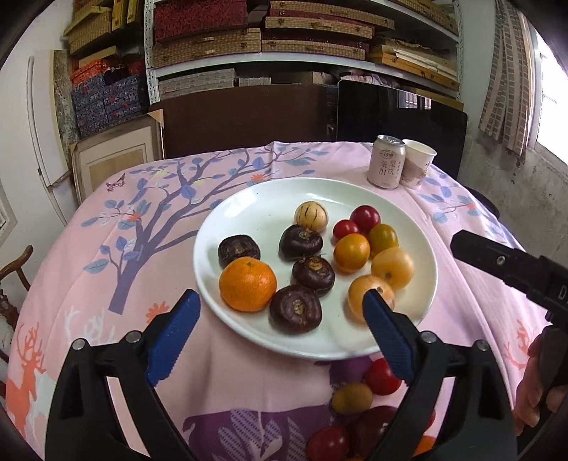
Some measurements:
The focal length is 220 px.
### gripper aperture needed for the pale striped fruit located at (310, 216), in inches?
Around 1.5 in

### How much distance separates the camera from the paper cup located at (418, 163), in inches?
Around 13.0 in

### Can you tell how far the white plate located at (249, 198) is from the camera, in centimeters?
Around 28.3 cm

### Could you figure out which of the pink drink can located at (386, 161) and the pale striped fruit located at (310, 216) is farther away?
The pink drink can

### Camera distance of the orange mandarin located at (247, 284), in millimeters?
Around 161 mm

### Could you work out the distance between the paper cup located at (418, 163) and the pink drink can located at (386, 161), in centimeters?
Around 7.0 cm

